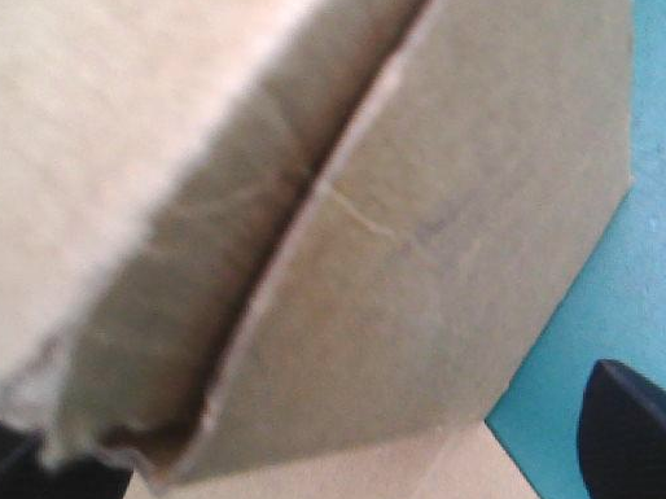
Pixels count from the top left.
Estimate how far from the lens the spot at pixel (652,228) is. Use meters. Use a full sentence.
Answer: In camera coordinates, the spot at pixel (652,228) has a depth of 0.227m.
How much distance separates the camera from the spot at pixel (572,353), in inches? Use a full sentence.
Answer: From the lens, the spot at pixel (572,353) is about 9.1in away.
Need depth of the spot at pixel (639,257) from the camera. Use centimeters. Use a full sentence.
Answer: The distance from the camera to the spot at pixel (639,257) is 22.7cm.
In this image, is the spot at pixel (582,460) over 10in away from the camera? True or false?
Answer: False.
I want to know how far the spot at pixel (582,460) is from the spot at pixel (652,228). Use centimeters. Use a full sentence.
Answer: As the crow flies, the spot at pixel (582,460) to the spot at pixel (652,228) is 13.5cm.
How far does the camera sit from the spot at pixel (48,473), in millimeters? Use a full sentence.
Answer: From the viewpoint of this photo, the spot at pixel (48,473) is 92mm away.
